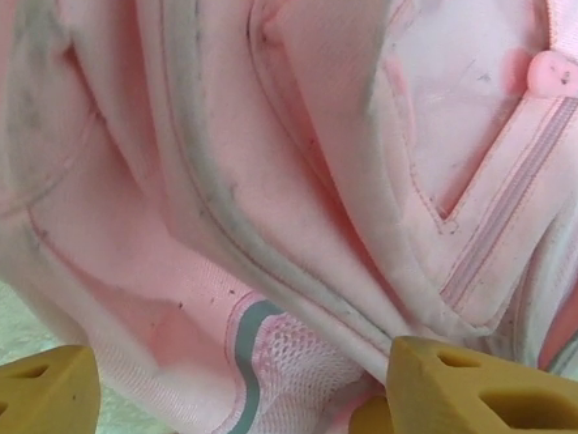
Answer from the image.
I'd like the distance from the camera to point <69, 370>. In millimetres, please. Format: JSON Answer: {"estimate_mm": 80}
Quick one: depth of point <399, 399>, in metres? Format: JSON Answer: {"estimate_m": 0.094}
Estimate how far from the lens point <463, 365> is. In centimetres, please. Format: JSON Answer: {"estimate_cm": 8.4}
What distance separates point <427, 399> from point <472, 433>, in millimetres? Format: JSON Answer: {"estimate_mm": 14}
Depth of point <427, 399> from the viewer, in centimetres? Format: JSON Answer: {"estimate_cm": 8.1}
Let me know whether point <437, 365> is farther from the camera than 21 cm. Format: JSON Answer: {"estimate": false}
